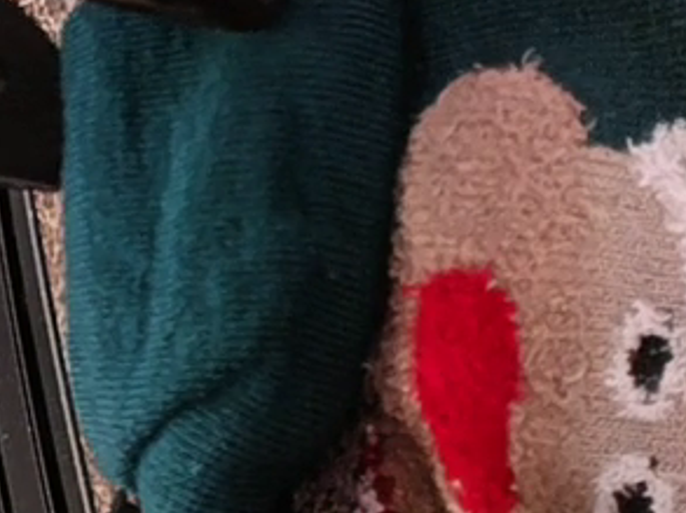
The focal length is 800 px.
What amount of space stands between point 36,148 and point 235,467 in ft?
0.16

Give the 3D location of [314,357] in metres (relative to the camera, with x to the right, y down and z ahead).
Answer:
(-0.002, 0.009, 0.070)

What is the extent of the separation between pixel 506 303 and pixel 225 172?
1.05 inches

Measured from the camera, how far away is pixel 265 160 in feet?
0.23

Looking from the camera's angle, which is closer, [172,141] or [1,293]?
[172,141]

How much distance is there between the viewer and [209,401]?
2.66 inches

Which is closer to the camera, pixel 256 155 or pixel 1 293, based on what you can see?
pixel 256 155

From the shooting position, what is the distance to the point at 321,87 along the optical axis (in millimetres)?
71

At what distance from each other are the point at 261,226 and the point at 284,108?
1.1 cm

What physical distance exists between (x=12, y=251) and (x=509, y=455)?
0.13 meters

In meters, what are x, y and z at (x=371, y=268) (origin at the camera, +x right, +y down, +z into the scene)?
(0.003, 0.001, 0.073)

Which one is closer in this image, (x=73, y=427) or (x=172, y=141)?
(x=172, y=141)

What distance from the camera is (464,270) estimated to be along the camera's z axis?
6.9 centimetres

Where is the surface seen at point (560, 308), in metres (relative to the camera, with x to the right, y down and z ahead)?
(0.017, 0.004, 0.063)

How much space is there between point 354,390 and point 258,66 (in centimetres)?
3.1

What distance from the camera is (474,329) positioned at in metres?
0.07

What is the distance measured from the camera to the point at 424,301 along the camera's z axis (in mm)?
72

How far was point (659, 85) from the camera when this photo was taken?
0.191 ft

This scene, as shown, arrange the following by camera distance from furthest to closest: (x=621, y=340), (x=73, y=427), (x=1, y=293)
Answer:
(x=1, y=293)
(x=73, y=427)
(x=621, y=340)

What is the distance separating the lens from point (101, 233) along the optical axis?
0.07 meters

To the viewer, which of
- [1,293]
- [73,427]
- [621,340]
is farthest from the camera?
[1,293]

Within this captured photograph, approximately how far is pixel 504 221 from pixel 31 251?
0.11 metres

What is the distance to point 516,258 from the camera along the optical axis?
2.59 inches
